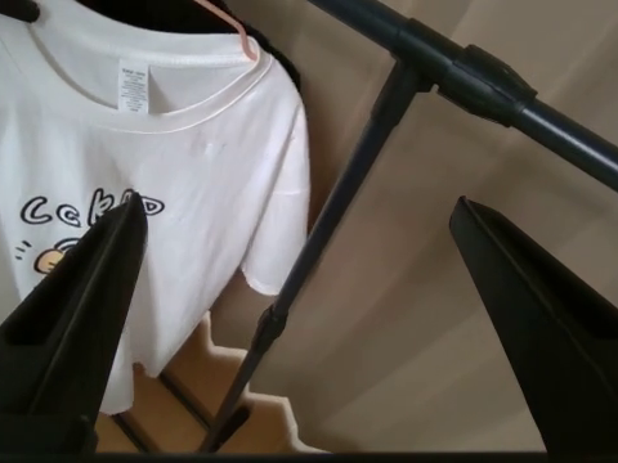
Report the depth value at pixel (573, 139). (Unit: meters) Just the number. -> 0.240
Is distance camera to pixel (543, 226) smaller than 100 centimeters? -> yes
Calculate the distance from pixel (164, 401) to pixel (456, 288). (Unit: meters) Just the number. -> 0.876
